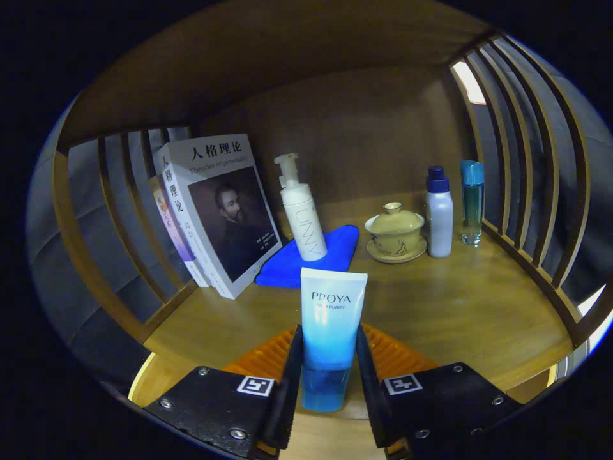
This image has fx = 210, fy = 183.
Q1. Estimate how far from the lens the blue cloth near (325, 262) is.
A1. Roughly 27.3 cm

Q2. Report the depth value at the blue cap near (438, 184).
A2. Roughly 20.2 cm

Q3. How far back from the lens is the pale blue cosmetic tube near (329, 332)?
A3. Roughly 11.4 cm

